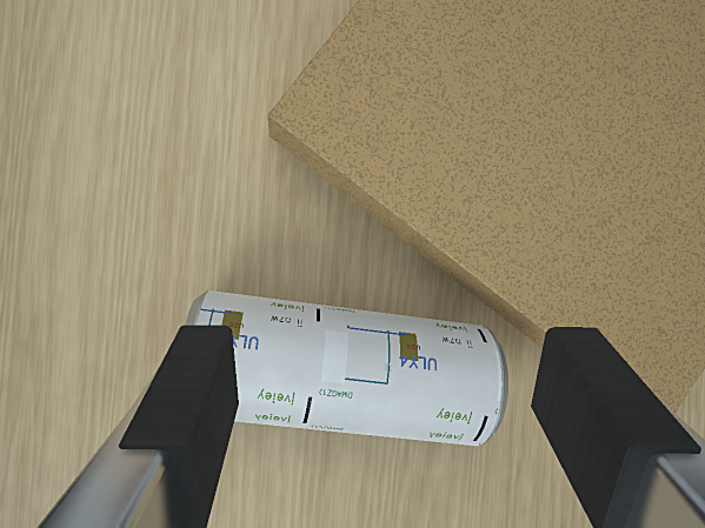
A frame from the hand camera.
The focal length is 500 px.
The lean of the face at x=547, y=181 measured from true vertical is 90°.
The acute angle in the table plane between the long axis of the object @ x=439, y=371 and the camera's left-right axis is 8°.
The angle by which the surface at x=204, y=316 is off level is 43°.
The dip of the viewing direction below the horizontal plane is 81°.
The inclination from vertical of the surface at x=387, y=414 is 65°.
